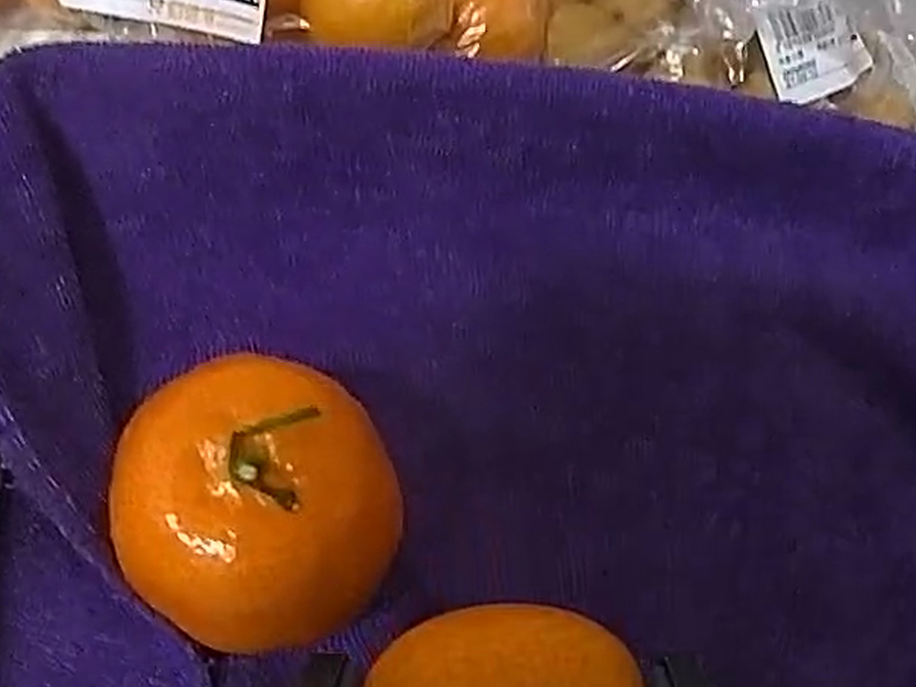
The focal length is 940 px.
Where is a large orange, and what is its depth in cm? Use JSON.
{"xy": [254, 490], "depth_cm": 11.5}
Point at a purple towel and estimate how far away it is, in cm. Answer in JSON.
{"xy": [759, 387], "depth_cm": 18.8}
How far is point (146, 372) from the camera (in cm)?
15.6
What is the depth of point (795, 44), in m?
0.207
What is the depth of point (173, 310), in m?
0.162
